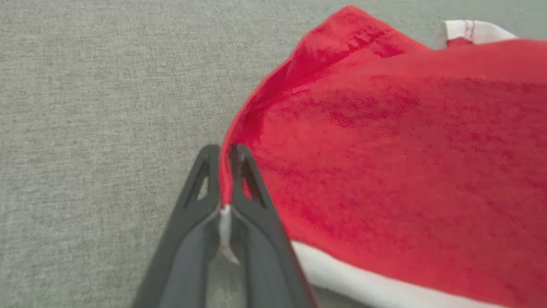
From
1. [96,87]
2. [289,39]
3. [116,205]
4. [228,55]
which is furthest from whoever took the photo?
[289,39]

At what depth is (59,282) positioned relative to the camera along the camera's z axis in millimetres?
92

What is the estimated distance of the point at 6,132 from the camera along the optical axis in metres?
0.114

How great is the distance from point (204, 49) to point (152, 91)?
4.2 centimetres

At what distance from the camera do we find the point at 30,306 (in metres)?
0.087

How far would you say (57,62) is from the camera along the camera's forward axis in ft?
0.462

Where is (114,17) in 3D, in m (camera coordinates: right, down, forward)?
(-0.084, -0.073, 0.172)

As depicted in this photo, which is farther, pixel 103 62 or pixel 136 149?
pixel 103 62

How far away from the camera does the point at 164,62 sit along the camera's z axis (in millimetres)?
158

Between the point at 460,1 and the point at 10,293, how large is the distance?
0.345m

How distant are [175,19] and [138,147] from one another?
0.303 ft

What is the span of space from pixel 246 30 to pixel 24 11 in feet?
0.389

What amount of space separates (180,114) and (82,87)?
0.143 ft

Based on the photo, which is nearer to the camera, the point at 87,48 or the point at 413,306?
the point at 413,306

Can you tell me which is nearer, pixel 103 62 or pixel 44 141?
pixel 44 141

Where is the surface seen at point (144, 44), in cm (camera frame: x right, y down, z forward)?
(-6.3, -5.4, 16.3)

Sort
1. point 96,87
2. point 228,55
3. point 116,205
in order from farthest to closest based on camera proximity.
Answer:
point 228,55, point 96,87, point 116,205

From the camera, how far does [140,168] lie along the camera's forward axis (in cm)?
12.1

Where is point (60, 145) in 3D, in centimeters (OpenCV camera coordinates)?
(-7.7, -0.3, 11.7)

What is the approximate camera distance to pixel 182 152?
0.130m

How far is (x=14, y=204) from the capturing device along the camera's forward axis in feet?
0.328

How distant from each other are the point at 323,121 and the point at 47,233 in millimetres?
106

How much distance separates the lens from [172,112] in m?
0.140
